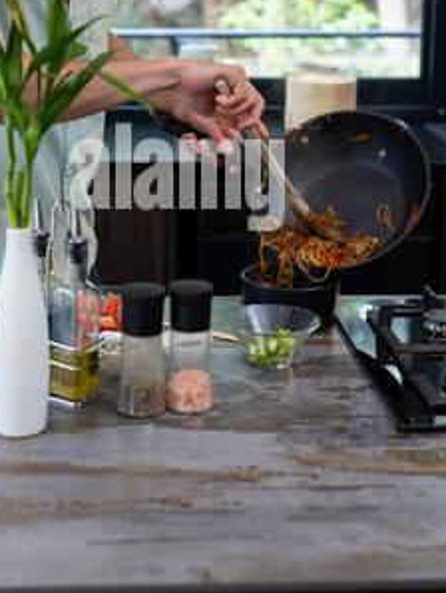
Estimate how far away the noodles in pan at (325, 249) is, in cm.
191.2
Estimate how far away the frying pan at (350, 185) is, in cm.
212.3
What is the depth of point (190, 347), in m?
1.58
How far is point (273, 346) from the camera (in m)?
1.74
